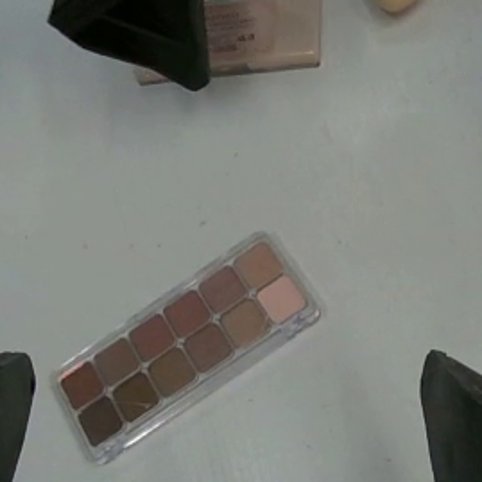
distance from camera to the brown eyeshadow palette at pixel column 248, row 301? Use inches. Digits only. 13.5
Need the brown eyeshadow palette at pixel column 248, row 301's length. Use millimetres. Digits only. 133
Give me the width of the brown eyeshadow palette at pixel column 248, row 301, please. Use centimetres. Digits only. 5.3
